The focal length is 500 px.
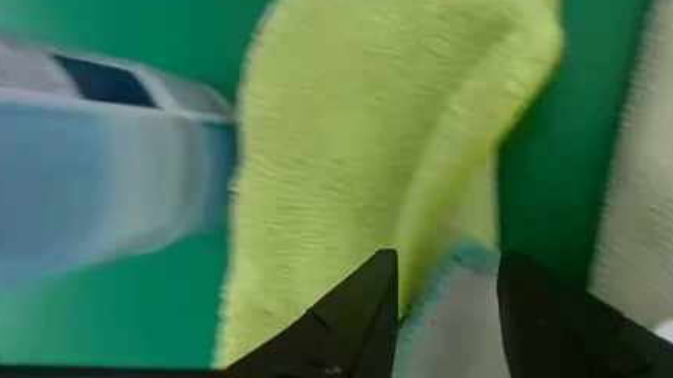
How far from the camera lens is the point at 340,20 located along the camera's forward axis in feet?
0.47

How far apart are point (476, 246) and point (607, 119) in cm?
5.5

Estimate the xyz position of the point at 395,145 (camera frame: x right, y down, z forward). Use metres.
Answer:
(0.017, -0.012, 0.138)

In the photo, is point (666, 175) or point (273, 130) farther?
point (273, 130)

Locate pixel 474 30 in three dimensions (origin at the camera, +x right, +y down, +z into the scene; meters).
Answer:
(0.037, -0.042, 0.130)

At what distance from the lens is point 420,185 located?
135mm

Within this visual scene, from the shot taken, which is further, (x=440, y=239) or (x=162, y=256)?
(x=162, y=256)

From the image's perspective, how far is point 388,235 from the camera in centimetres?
14.1

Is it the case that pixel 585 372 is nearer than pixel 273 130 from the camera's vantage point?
Yes

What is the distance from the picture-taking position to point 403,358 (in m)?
0.13

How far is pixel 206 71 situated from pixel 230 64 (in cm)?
1.0

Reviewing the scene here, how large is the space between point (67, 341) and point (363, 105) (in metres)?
0.17

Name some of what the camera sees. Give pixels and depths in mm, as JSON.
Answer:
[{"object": "small light green towel", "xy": [355, 110], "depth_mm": 140}]

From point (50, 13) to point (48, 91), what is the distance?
12.5 centimetres

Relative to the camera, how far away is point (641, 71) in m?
0.13

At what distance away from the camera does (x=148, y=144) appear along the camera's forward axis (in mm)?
131

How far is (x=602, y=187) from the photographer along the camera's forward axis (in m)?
0.14

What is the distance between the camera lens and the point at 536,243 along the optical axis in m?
0.15
